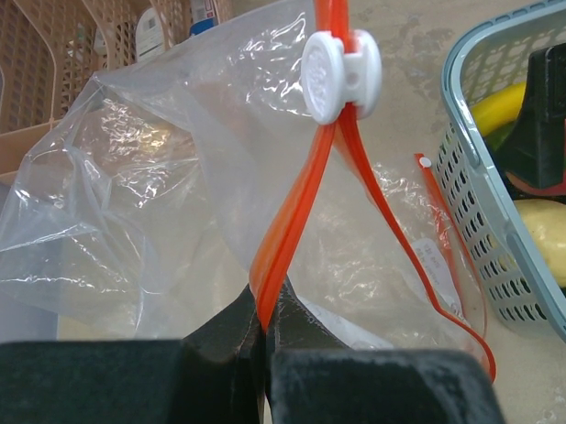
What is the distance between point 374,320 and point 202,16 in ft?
1.730

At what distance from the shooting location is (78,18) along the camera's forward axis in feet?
1.904

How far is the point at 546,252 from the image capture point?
27.7cm

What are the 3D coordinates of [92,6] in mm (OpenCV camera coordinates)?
(-253, -272, 476)

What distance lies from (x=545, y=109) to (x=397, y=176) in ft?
0.711

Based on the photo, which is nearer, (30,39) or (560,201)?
(560,201)

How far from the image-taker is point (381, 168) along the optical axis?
460 millimetres

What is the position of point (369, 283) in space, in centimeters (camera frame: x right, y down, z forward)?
(10.1, 8.4, 41.6)

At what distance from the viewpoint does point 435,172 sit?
1.452ft

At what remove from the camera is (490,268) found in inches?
13.63

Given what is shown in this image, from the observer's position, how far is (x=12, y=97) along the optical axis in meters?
0.515

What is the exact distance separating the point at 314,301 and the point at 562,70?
12.37 inches

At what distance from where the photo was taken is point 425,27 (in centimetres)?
51.7

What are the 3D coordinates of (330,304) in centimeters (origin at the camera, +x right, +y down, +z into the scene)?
(5.6, 10.9, 41.7)

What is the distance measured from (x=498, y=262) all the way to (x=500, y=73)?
0.185 m

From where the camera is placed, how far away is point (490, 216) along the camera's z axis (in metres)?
0.276

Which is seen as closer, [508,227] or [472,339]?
[508,227]

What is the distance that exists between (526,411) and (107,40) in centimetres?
67.0

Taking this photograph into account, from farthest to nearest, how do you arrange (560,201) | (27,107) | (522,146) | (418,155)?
(27,107)
(418,155)
(560,201)
(522,146)

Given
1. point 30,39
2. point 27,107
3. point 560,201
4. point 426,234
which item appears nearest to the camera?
point 560,201

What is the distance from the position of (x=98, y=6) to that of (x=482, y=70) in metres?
0.492

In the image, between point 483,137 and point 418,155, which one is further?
point 418,155

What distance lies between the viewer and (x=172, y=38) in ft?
1.682
